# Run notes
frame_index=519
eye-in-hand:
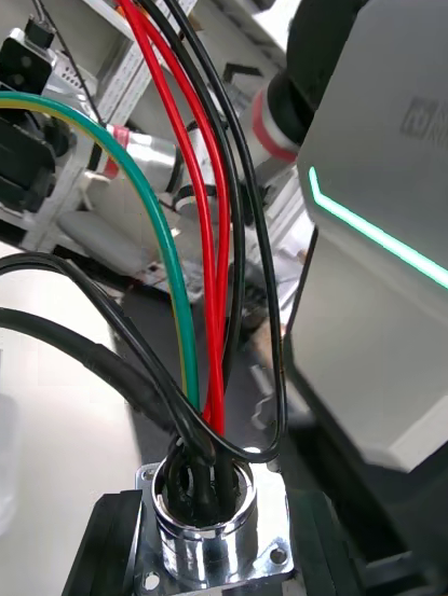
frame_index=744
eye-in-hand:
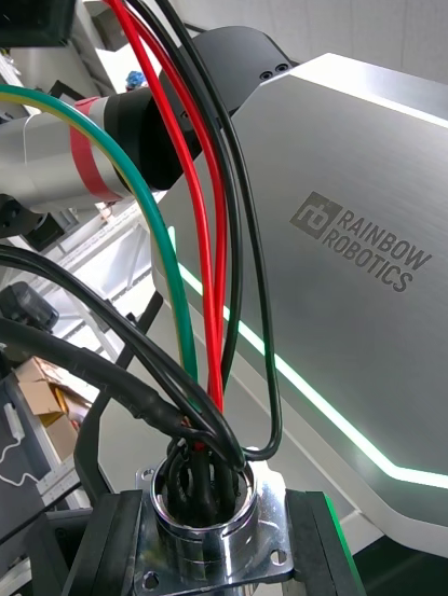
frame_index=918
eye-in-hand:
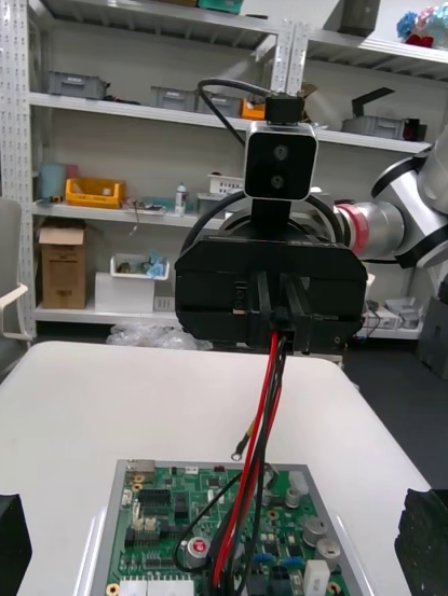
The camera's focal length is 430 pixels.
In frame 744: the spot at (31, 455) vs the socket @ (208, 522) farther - the spot at (31, 455)
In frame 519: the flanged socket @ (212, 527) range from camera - 9.2 centimeters
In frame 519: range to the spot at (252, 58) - 295.6 centimeters
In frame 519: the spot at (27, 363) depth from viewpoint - 66.8 centimeters
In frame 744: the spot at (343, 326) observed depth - 15.1 centimeters
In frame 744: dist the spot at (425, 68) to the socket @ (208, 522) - 357.9 centimeters
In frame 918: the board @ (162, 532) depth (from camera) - 32.9 centimeters
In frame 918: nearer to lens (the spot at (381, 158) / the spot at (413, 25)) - the spot at (413, 25)
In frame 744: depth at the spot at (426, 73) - 297.3 centimeters
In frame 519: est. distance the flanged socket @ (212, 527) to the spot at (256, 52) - 334.5 centimeters
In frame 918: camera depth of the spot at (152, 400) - 80.7 centimeters
